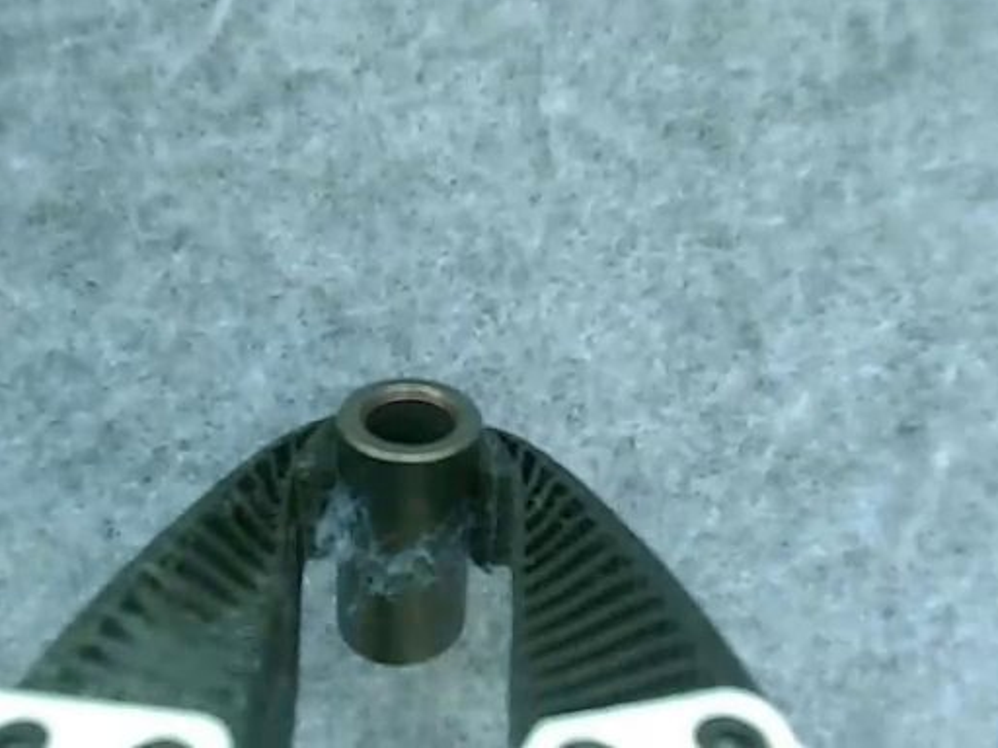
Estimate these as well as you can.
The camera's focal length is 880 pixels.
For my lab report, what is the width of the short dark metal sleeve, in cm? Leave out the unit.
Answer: 1.7
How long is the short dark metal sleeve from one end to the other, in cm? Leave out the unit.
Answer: 3.8
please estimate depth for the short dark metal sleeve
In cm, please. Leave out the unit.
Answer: 10.9
